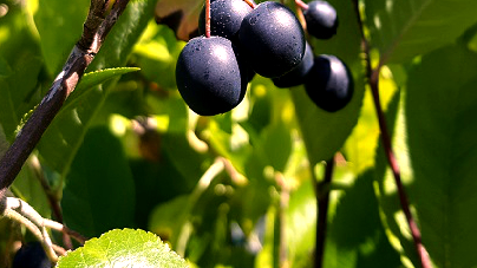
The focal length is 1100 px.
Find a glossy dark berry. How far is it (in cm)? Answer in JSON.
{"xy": [272, 39], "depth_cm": 14.8}
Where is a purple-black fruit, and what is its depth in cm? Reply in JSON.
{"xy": [211, 76], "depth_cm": 14.6}
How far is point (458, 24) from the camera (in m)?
0.212
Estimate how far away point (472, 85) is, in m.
0.201
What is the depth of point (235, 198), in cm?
27.0
